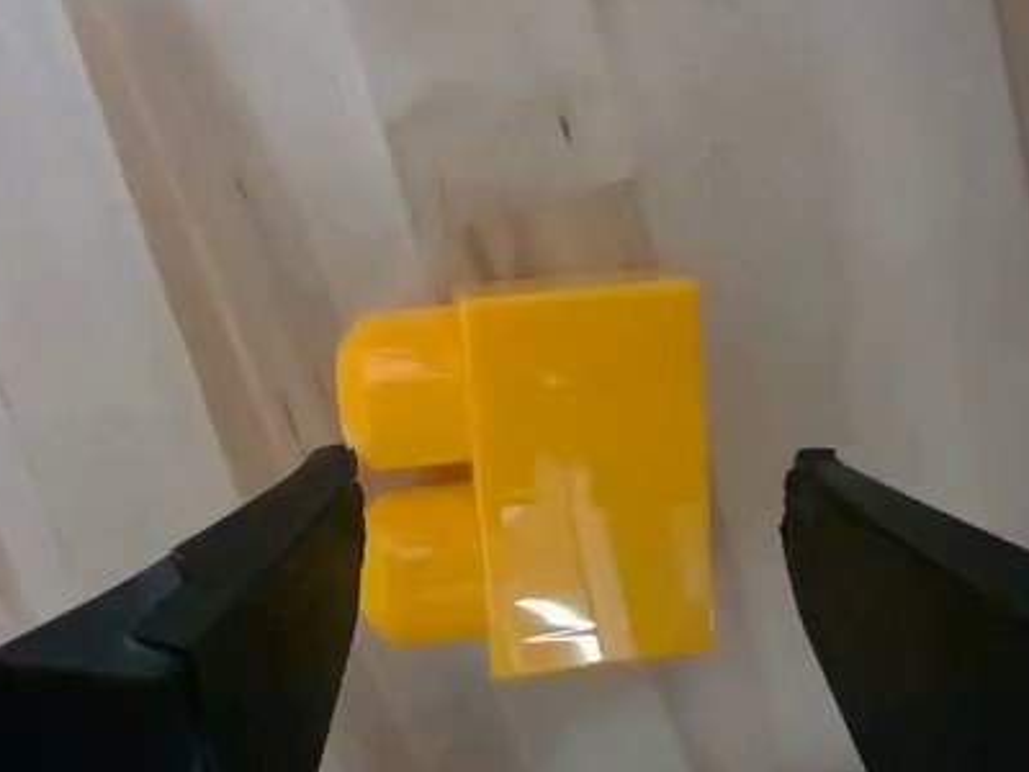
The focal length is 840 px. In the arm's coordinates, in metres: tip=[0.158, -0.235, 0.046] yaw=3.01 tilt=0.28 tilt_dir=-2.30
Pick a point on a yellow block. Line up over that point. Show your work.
Yellow block: at (531, 382)
Where the gripper would land: (546, 449)
Gap right in the picture ≈ -0.003 m
Gap up in the picture ≈ 0.011 m
Picture right, in the arm's axes = (cos(yaw), sin(yaw)) = (cos(3.01), sin(3.01)) = (-0.991, 0.131)
Picture up, in the arm's axes = (-sin(yaw), cos(yaw)) = (-0.131, -0.991)
Move = gap right * picture right + gap up * picture up = -0.003 * (-0.991, 0.131) + 0.011 * (-0.131, -0.991) = (0.002, -0.011) m
Target = tip + move = (0.158, -0.235) + (0.002, -0.011) = (0.160, -0.246) m
Length of the move = sqrt(0.002^2 + (-0.011)^2) = 0.011 m
Lined up before the move (within 0.02 m)? 0.011 < 0.02, so yes
